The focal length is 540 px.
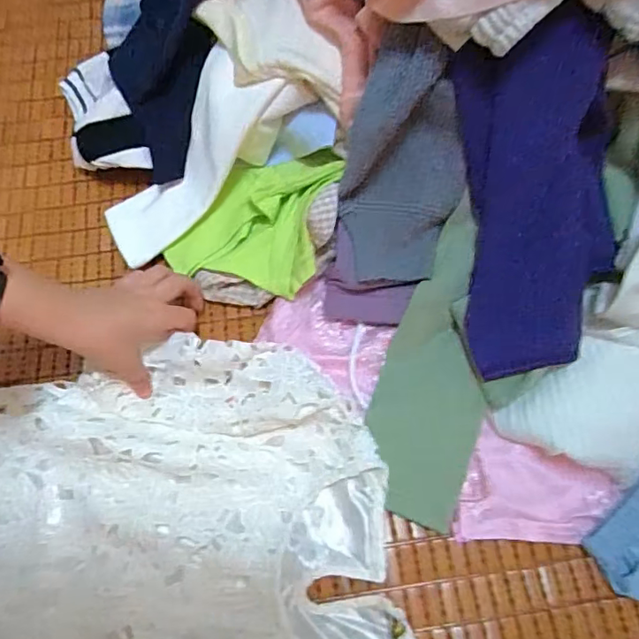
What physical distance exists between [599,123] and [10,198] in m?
0.585

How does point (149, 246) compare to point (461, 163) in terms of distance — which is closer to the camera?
point (461, 163)

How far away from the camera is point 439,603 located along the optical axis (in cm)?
43.5

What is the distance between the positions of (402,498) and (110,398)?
0.897ft

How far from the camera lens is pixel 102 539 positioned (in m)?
0.447

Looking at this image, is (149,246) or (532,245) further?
(149,246)

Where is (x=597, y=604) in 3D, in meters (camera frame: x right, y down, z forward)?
(0.223, 0.229, 0.433)

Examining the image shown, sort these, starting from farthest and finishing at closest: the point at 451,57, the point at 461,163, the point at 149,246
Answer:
1. the point at 149,246
2. the point at 461,163
3. the point at 451,57

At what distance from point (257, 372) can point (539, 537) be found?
27.1 cm

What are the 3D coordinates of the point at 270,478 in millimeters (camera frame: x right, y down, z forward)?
(-42, 137, 463)

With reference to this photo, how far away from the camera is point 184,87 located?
0.540 meters

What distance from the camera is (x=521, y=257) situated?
1.536 feet

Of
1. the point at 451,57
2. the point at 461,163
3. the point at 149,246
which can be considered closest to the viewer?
the point at 451,57

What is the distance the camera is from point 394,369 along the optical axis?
1.634 feet

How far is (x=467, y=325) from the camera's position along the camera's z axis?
48.4 cm

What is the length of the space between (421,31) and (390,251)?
0.594 feet

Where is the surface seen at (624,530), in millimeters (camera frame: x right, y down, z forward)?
(246, 170, 435)

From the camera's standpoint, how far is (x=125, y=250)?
21.54 inches

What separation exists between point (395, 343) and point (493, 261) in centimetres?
11.4

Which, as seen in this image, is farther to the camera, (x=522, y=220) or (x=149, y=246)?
(x=149, y=246)

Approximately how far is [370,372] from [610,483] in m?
0.224

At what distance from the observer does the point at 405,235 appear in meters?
0.490

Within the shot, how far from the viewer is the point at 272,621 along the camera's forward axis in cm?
42.2
